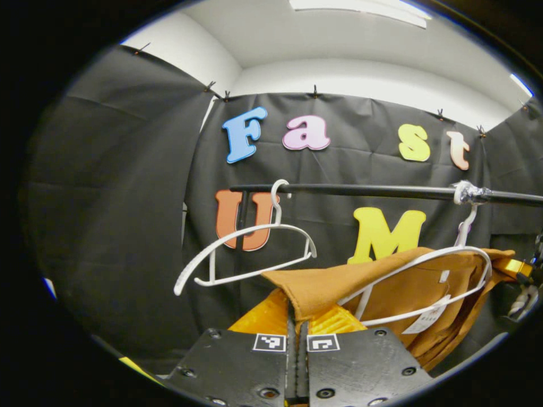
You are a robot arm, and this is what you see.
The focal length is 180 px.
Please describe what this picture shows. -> A fisheye view shows a black gripper at a brown garment near a dark rail with white hangers, in front of black curtains decorated with colourful letters.
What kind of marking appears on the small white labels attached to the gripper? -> The labels bear black-and-white square patterns resembling fiducial markers.
How much farther than the black rail at [391, 191] is the spot at [187, 294] from the camera? -> 0.560 m.
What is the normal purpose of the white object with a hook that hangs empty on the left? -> It is normally used for hanging clothes.
